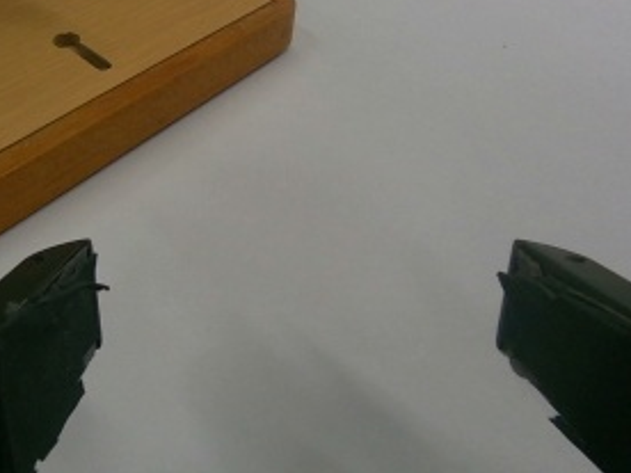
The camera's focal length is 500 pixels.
Please tell me the depth of the spot at pixel 600,99 as seen from the camera. [mm]
Answer: roughly 229 mm
What's the depth of the spot at pixel 124,158 in this frame, in mm?
Answer: roughly 169 mm
What distance separates the spot at pixel 120,35 from the camera, in mm?
Answer: roughly 175 mm
Give an estimate of the distance between the spot at pixel 346,382 and the spot at pixel 396,124. [mm]
Answer: roughly 108 mm
In this picture, how far from the camera is the spot at pixel 241,53, in mm?
Answer: roughly 190 mm
